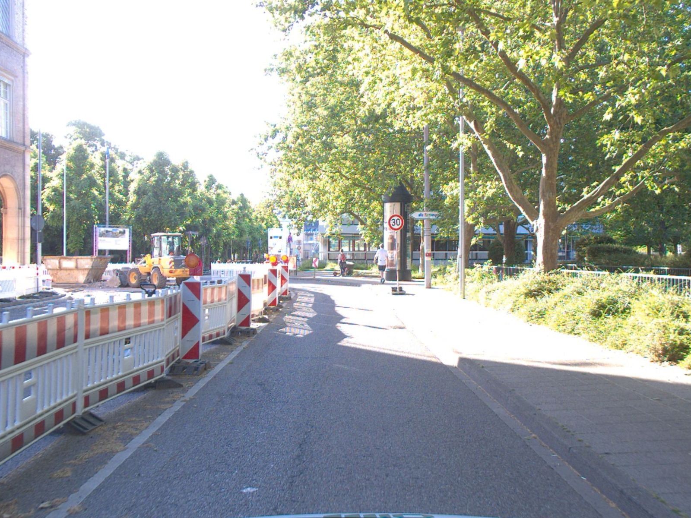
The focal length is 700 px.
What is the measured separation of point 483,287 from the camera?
2208cm

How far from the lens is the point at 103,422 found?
6.26 metres

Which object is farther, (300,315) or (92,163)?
(92,163)

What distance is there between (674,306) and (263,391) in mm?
5774

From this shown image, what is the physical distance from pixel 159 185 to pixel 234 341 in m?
44.0

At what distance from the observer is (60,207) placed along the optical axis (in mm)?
55690

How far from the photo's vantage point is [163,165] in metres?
55.4

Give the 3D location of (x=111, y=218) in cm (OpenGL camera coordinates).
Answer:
(-2104, 352, -6255)

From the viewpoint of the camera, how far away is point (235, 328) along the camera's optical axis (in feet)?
46.9

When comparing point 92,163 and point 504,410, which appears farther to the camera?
point 92,163

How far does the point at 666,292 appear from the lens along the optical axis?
38.2ft

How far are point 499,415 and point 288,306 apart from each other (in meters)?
15.1

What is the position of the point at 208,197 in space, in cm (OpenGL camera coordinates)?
(-1385, 592, -7049)

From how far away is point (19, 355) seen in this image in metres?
4.83

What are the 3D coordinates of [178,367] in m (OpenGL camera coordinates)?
(-2.20, -1.37, -9.18)

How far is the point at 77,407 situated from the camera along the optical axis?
19.8ft

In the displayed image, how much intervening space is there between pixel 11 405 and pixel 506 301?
47.7ft

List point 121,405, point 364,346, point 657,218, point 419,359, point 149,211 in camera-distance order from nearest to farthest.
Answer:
point 121,405 < point 419,359 < point 364,346 < point 657,218 < point 149,211

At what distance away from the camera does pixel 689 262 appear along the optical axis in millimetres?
23760

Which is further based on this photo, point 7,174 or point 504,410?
point 7,174

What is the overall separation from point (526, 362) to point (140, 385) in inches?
205

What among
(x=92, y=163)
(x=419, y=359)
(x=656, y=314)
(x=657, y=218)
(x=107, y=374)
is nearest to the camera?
(x=107, y=374)

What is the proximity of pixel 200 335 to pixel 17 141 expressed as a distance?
23.1 metres
